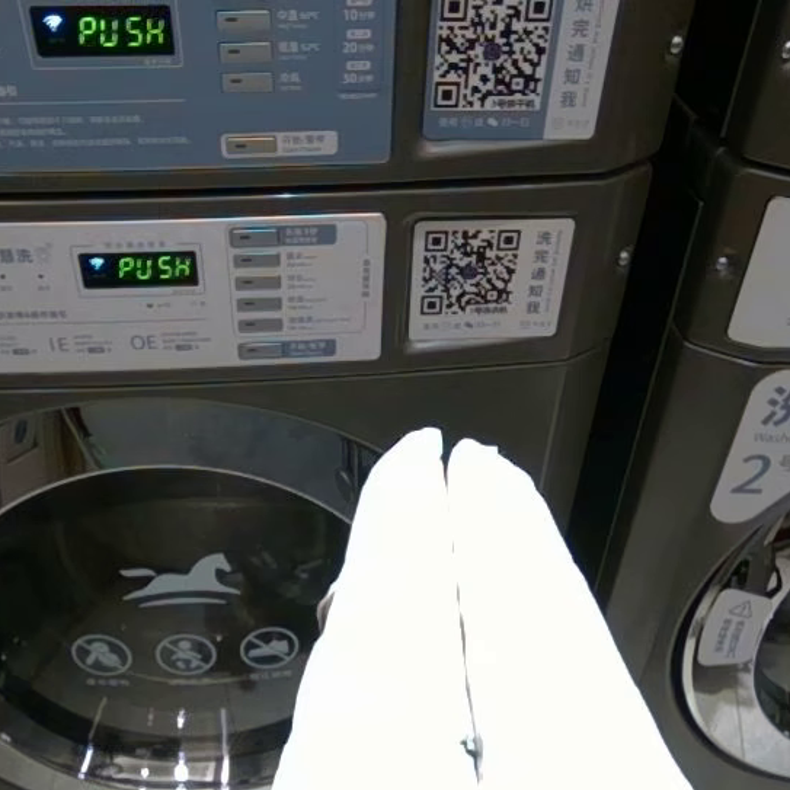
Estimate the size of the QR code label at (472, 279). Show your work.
Physical span ~ 9.8 cm
Edges: (417, 281), (567, 278)
Span in the image = sqrt((567 - 417)**2 + (281 - 278)**2) = 150 px
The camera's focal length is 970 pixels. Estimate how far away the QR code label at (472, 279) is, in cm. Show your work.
Distance from the camera = focal length * physical span / span in the image = 970 * 9.8 / 150 = 63.4 cm
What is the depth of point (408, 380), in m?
0.659
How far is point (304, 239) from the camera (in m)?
0.573
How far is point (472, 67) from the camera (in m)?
0.518
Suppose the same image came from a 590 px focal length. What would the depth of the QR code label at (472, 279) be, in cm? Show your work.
Distance from the camera = focal length * physical span / span in the image = 590 * 9.8 / 150 = 38.5 cm
